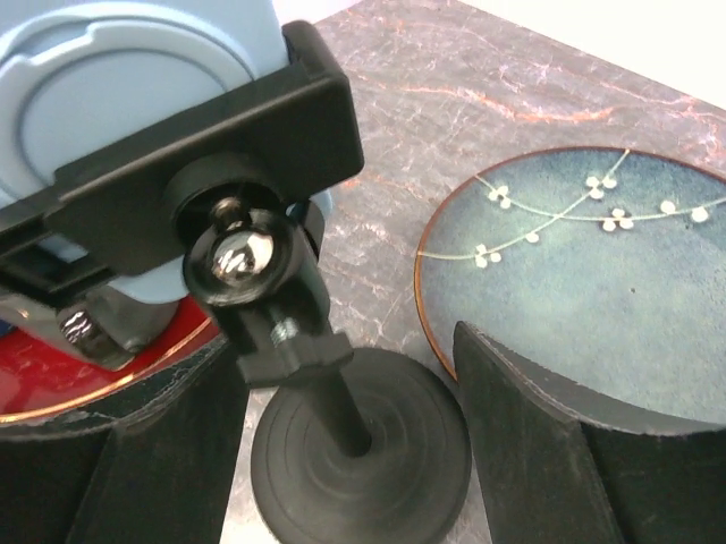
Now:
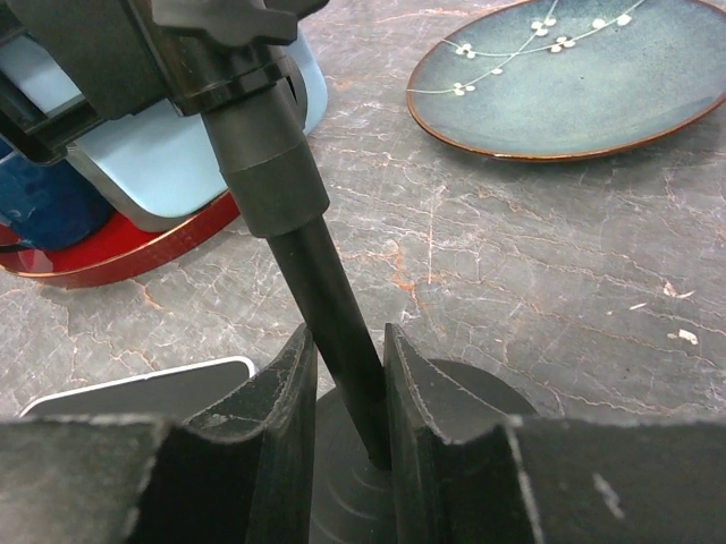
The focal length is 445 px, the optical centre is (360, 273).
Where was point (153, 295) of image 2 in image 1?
hidden
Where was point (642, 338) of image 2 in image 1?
out of view
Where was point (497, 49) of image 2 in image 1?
[538, 202]
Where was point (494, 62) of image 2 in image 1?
[531, 222]
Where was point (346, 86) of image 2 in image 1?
[351, 186]
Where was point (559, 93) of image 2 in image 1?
[601, 307]
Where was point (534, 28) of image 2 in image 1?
[589, 186]
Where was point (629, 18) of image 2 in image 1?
[706, 215]
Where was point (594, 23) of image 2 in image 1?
[663, 205]
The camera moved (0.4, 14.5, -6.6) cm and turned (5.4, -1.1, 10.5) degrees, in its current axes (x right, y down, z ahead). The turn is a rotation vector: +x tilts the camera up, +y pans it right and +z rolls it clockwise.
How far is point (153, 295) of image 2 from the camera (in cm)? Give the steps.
Same point in image 1: hidden, so can't triangulate
Depth ≈ 31.0 cm
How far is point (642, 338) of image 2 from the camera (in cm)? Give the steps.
Same point in image 1: out of view, so can't triangulate
Depth ≈ 19.9 cm
